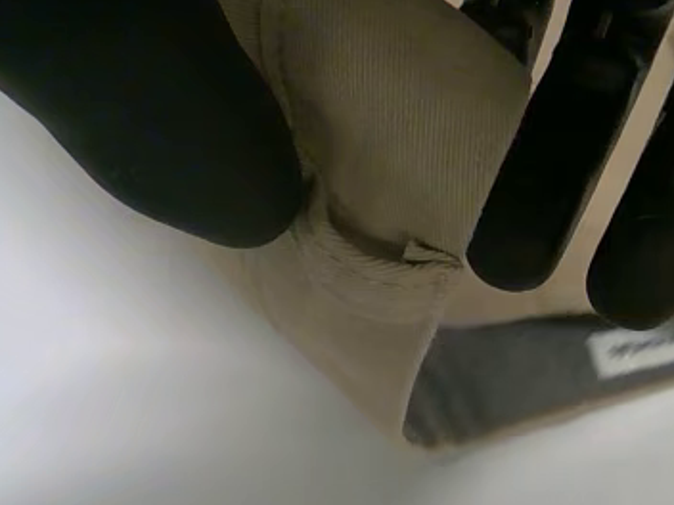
Quick check: how far is the spot at column 52, row 433 from the spot at column 345, row 469? Answer in centimeters. -> 8.5 cm.
Which is farther from the spot the photo was taken from, the spot at column 642, row 375 or the spot at column 157, row 387? -> The spot at column 642, row 375.
Please tell me whether the spot at column 642, row 454 or the spot at column 52, row 433 is farther from the camera. -> The spot at column 642, row 454.
How far back from the lens is the spot at column 79, row 320? Answer in centimeters. -> 23.3 cm.
So how far away from us is the spot at column 288, row 440 in this picture? Answer in centimeters. -> 23.1 cm.
Depth estimate for the spot at column 345, row 469, please. Answer in centimeters. -> 23.1 cm.
Give me the direct distance from the spot at column 79, row 320 to the spot at column 642, row 454. Answer in centimeters. -> 19.9 cm.
Distance, the spot at column 642, row 375 to the spot at column 157, row 387? Answer in centimeters. -> 17.9 cm.
